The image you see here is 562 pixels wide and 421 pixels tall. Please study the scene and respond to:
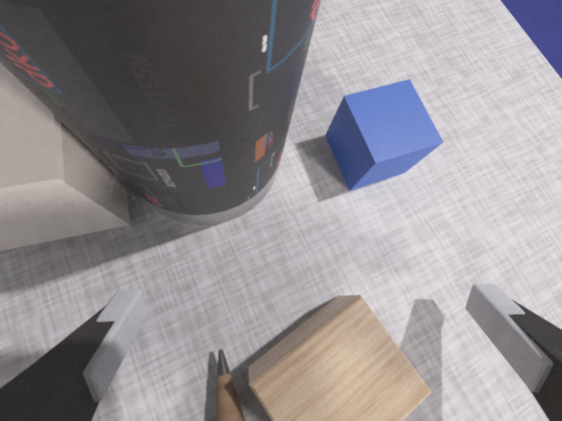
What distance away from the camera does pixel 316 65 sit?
0.145 m

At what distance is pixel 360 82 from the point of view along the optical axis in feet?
0.475

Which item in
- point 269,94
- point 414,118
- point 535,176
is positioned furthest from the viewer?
point 535,176

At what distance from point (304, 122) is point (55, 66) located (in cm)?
10.7

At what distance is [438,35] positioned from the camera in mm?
159

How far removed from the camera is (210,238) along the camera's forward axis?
11.7cm

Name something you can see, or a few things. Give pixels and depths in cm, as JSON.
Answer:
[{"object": "block", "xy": [337, 369], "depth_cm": 8.5}, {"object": "cube", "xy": [50, 175], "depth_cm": 7.2}]

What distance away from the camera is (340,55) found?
14.8 centimetres

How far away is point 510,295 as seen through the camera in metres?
0.123

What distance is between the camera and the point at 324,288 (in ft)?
0.380

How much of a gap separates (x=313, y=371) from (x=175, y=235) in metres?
0.068

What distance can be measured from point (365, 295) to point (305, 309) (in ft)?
0.079

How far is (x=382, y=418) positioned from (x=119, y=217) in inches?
3.99

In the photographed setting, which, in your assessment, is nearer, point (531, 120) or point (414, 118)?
point (414, 118)

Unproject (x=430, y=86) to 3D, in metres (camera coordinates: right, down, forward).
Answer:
(0.073, -0.060, 0.149)

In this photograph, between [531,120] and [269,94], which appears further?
[531,120]

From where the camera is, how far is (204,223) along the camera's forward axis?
115mm

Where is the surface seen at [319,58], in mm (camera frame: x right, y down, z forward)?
(19, -73, 146)
